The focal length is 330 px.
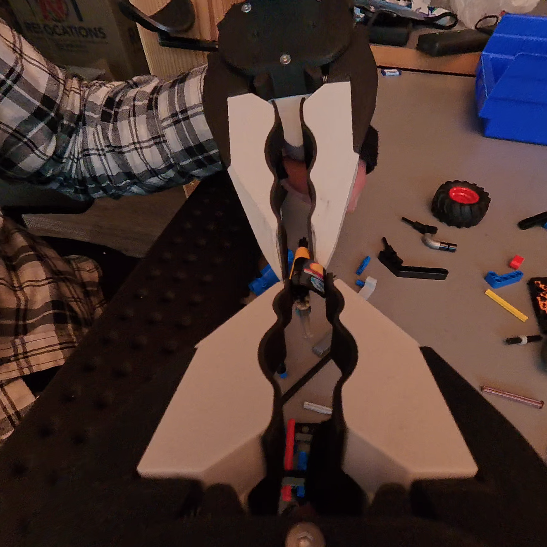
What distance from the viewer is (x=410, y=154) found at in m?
0.456

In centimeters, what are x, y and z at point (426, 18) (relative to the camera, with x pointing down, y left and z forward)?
(-54.6, -34.1, 77.3)

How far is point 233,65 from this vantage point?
194mm

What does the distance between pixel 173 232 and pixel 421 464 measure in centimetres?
30.5

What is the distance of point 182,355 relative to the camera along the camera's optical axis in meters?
0.091

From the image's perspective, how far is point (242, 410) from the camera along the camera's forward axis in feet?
0.238

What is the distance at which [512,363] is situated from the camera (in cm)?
22.8

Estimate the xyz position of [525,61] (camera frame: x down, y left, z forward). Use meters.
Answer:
(-0.250, -0.306, 0.405)

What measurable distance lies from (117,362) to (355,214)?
0.270 m

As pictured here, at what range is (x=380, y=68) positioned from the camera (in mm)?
706

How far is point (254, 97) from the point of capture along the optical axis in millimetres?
190

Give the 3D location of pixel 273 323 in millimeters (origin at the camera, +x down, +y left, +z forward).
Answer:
(16, -1, 102)

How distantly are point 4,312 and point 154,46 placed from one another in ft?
2.027

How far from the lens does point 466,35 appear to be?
63.3 centimetres

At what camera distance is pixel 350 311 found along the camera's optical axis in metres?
0.106
